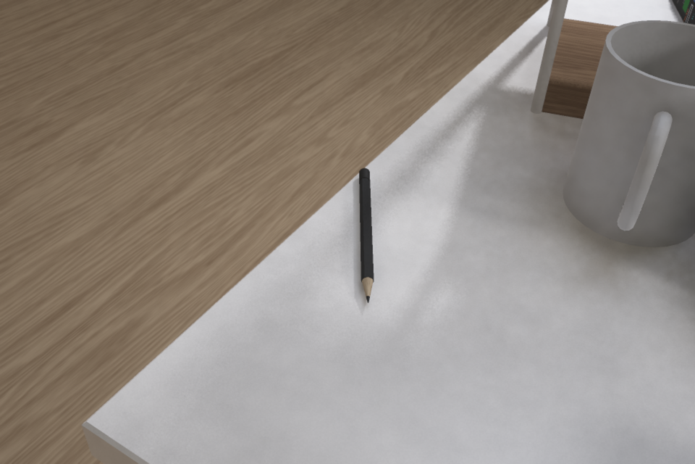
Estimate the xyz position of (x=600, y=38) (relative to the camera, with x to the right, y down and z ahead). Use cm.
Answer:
(24.1, -18.4, 68.2)

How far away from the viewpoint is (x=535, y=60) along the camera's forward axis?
2.175 ft

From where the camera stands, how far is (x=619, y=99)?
0.422m

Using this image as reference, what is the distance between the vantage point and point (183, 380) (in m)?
0.369

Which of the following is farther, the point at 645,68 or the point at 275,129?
the point at 275,129

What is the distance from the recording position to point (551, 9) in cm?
71.1

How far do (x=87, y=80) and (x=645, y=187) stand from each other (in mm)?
2066

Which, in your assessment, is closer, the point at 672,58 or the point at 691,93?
the point at 691,93

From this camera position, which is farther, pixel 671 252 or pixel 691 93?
pixel 671 252

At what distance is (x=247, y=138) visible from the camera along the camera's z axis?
1.964 meters

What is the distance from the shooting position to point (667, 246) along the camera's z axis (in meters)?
0.465

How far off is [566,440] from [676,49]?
0.272m

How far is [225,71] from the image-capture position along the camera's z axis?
7.389 feet

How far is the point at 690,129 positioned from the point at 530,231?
0.114 metres

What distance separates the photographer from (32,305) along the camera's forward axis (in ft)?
4.791

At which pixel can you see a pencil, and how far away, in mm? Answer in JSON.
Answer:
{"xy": [365, 233], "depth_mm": 454}

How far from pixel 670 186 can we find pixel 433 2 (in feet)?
8.042

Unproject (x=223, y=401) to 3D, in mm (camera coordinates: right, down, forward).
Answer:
(-62, 85, 360)
